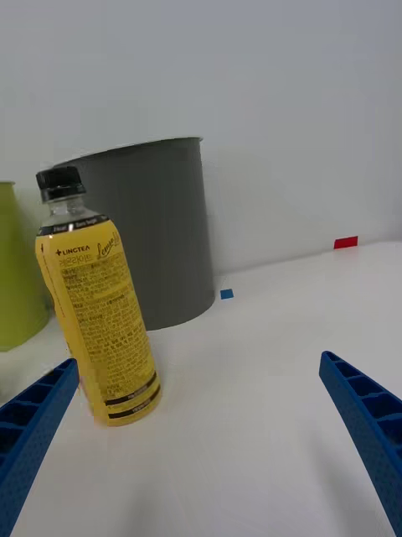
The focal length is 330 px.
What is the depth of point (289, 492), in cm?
19.1
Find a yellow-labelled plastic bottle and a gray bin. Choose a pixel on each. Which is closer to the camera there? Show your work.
Yellow-labelled plastic bottle: pixel (100, 323), depth ~ 24.2 cm
Gray bin: pixel (151, 231), depth ~ 38.9 cm
Depths: 24.2 < 38.9
Answer: yellow-labelled plastic bottle
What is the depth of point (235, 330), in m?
0.394
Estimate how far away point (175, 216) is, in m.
0.397
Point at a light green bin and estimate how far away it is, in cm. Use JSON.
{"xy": [18, 273], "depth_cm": 48.0}
